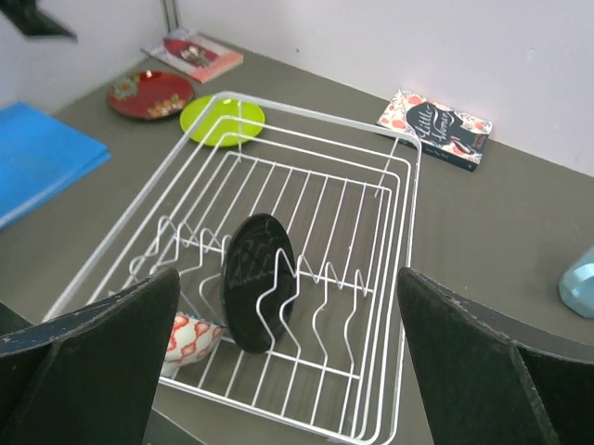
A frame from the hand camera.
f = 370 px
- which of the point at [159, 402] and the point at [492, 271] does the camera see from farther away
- the point at [492, 271]
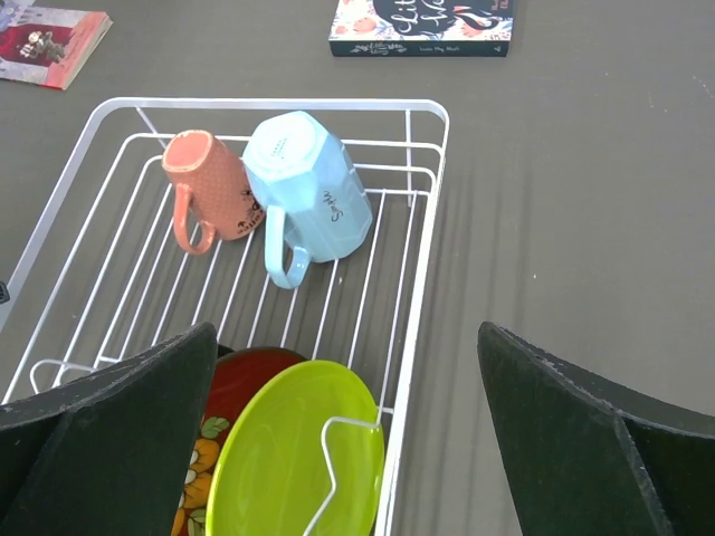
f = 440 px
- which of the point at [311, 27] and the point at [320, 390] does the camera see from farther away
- the point at [311, 27]
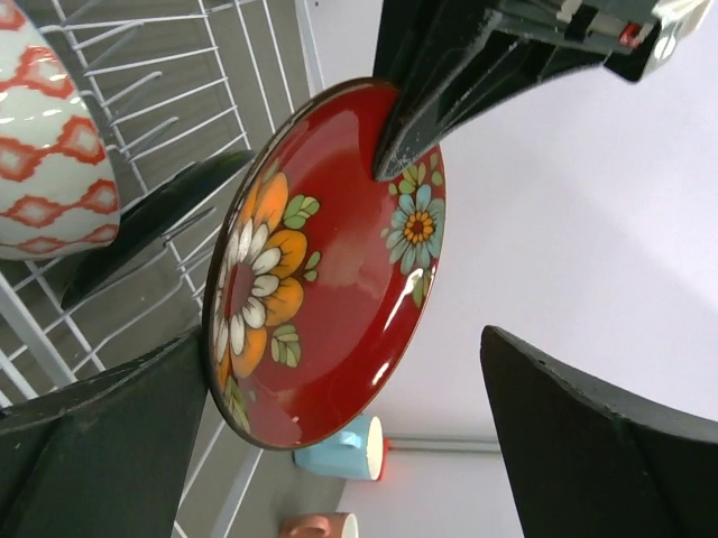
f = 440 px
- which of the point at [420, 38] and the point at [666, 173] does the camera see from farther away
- the point at [666, 173]
